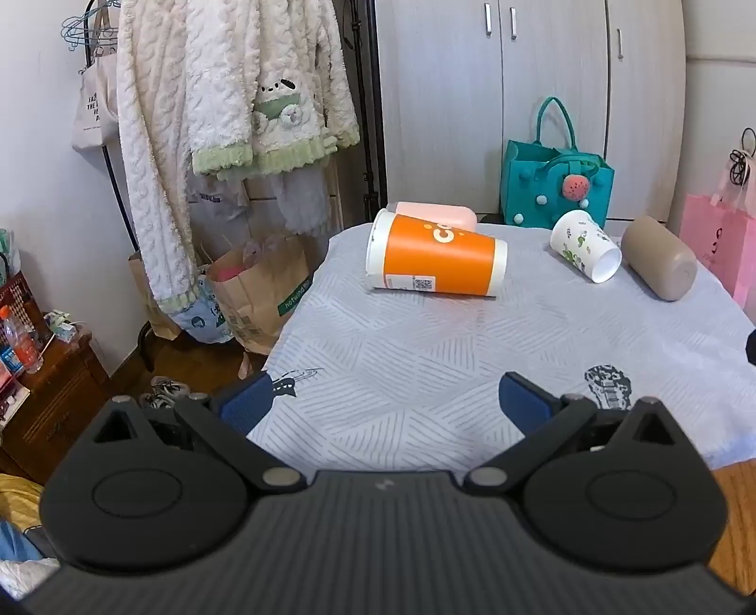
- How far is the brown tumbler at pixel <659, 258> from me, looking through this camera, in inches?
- 12.8 inches
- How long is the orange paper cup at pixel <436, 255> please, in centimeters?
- 13.7 centimeters
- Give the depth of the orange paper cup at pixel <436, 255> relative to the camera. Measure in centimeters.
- 33.6 centimeters
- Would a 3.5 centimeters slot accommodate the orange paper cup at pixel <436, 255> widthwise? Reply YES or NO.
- NO
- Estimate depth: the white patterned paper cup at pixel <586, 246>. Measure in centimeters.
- 36.8 centimeters
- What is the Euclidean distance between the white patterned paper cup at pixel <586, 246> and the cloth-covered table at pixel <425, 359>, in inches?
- 9.7 inches
